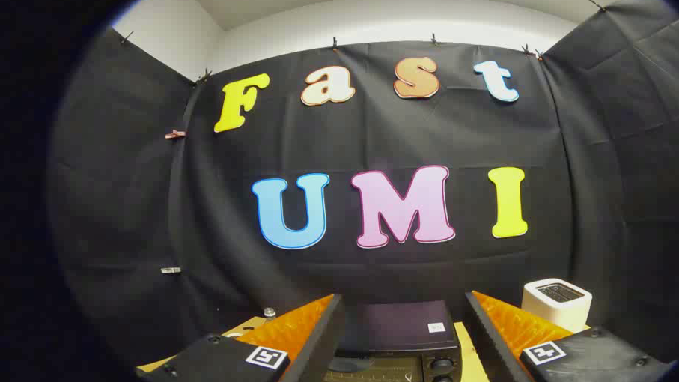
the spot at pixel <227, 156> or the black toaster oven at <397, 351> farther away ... the spot at pixel <227, 156>
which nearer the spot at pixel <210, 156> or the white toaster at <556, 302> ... the white toaster at <556, 302>
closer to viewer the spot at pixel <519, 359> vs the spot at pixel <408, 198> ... the spot at pixel <519, 359>
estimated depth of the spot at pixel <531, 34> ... 85.3 cm
